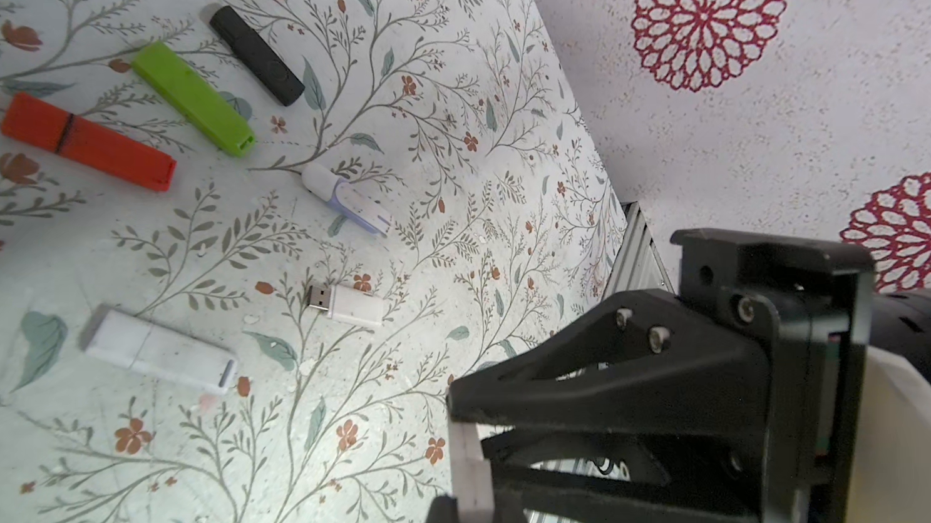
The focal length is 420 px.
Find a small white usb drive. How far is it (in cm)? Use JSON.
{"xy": [350, 306], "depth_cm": 25.3}
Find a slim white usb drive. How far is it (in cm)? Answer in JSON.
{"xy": [137, 345], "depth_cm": 17.6}
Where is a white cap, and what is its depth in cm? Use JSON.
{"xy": [321, 181], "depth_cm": 25.1}
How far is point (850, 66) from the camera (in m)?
0.51
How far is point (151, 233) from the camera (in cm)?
19.1
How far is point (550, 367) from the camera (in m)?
0.14
